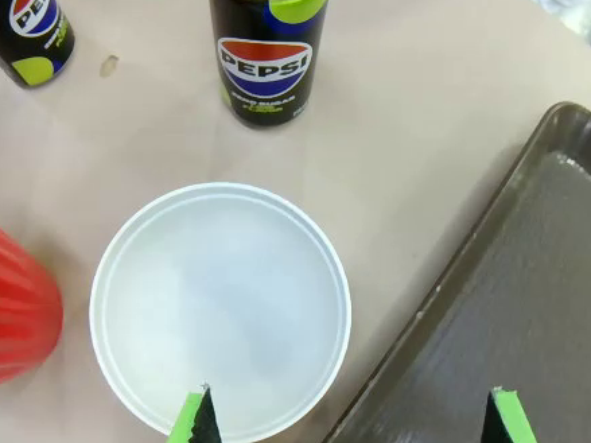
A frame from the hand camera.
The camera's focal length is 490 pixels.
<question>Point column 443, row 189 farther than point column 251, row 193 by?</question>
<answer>0.050 m</answer>
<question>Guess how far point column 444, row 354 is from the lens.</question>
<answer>0.241 m</answer>
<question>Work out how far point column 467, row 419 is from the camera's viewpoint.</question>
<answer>0.232 m</answer>
